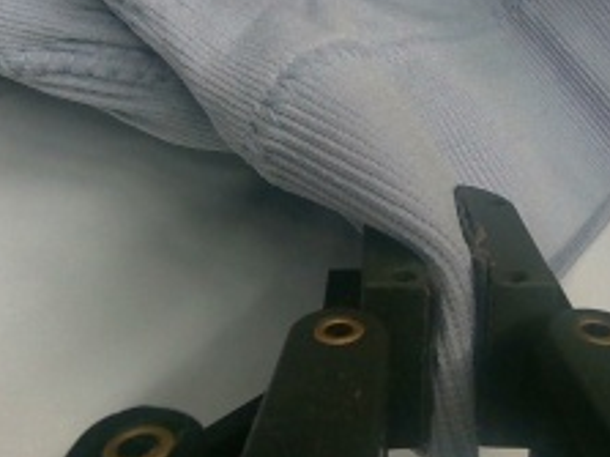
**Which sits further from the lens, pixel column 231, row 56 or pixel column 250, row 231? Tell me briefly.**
I'd go with pixel column 250, row 231.

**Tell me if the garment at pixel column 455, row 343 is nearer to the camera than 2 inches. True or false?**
false

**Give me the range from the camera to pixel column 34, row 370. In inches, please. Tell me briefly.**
4.9 inches.

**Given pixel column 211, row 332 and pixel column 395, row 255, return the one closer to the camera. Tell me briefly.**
Pixel column 395, row 255 is the nearer one.

